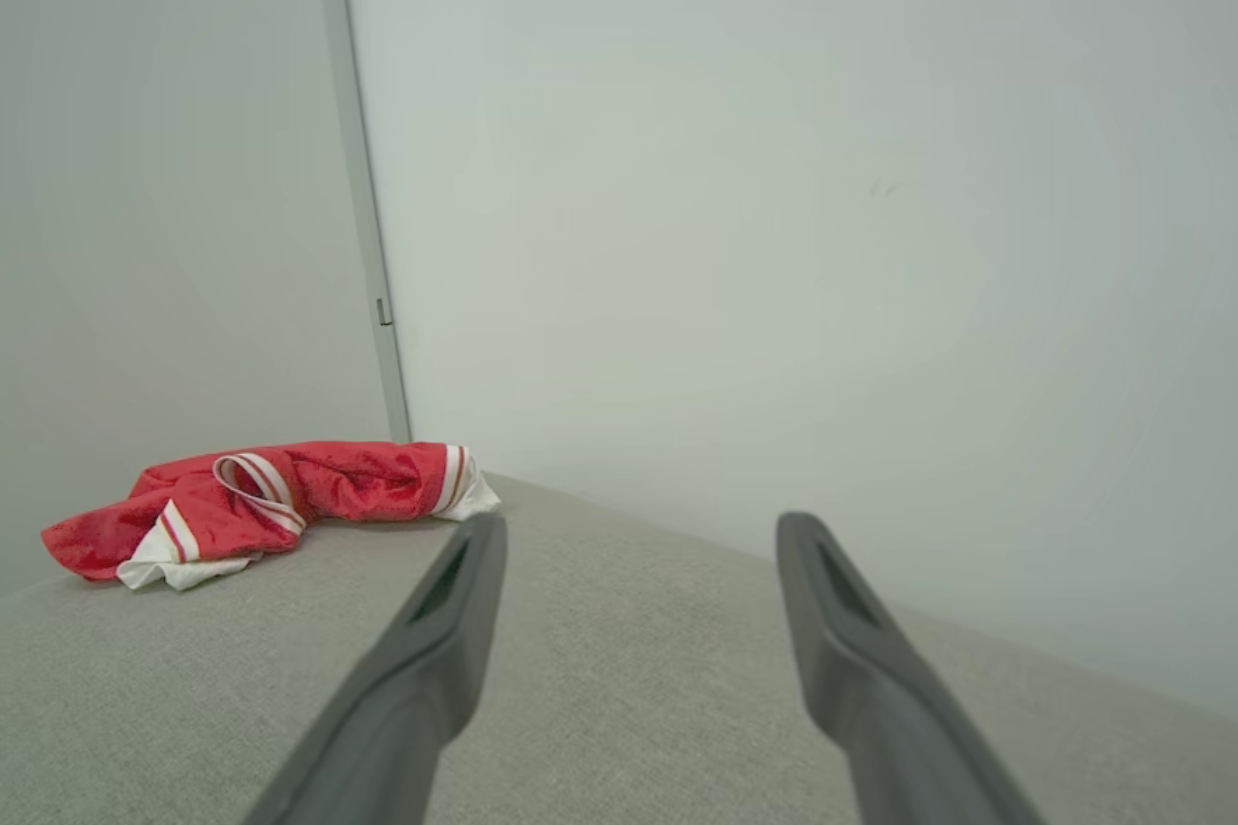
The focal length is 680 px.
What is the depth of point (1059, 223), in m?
0.457
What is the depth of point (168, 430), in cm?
76.7
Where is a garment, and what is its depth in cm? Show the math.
Location: (220, 509)
Opposite edges: (253, 450), (278, 551)
Size in the image = sqrt((278 - 253)**2 + (551 - 450)**2) = 104 px
Real size ~ 7.4 cm
Depth = focal length * real size / size in the image = 680 * 7.4 / 104 = 48.4 cm
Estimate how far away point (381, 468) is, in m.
0.509
